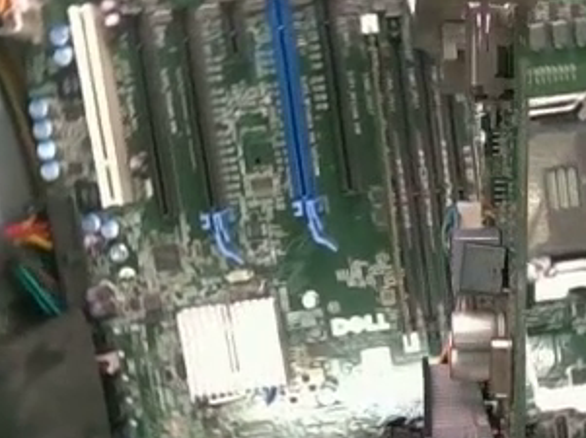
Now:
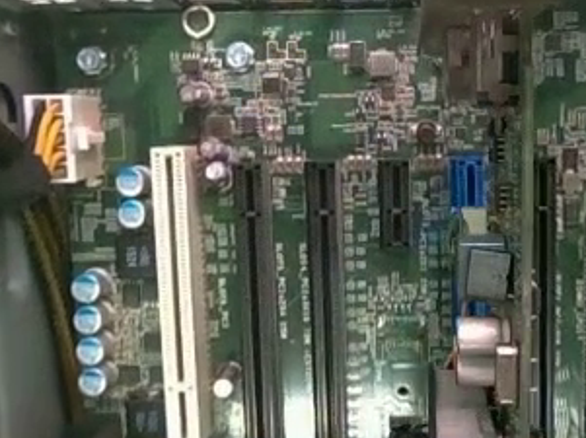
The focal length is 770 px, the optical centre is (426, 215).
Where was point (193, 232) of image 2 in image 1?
[105, 63]
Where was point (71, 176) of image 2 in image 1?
[18, 27]
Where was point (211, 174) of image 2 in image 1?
[109, 22]
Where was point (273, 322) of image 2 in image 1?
[164, 121]
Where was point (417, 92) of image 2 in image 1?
out of view
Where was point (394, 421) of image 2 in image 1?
[253, 181]
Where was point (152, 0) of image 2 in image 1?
out of view
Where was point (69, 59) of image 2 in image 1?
out of view
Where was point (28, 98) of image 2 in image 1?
out of view
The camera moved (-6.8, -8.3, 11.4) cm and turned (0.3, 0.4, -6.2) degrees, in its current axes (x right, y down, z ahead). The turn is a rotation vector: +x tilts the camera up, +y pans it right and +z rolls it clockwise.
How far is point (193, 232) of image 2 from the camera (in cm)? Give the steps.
In image 1: (105, 63)
Lens distortion: small
Without the rotation = (105, 63) rotated by (-0.3, -0.4, 6.2) degrees = (117, 33)
Parallax in y = 33 − 232 = -199 px
Pixels from centre = 33 − 215 = -182 px
Depth = (focal length × move down − pixels from centre × move ahead) ÷ parallax = (770 × (-8.3) − (-182) × 11.4) ÷ (-199) = (-6391 − (-2074.8)) ÷ (-199) = -4316.2 ÷ (-199) = 21.7 cm
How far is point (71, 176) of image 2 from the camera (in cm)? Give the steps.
In image 1: (18, 27)
Lens distortion: small
Without the rotation = (18, 27) rotated by (-0.3, -0.4, 6.2) degrees = (34, -13)
Parallax in y = -13 − 176 = -189 px
Pixels from centre = -13 − 215 = -228 px
Depth = (focal length × move down − pixels from centre × move ahead) ÷ parallax = (770 × (-8.3) − (-228) × 11.4) ÷ (-189) = (-6391 − (-2599.2)) ÷ (-189) = -3791.8 ÷ (-189) = 20.1 cm
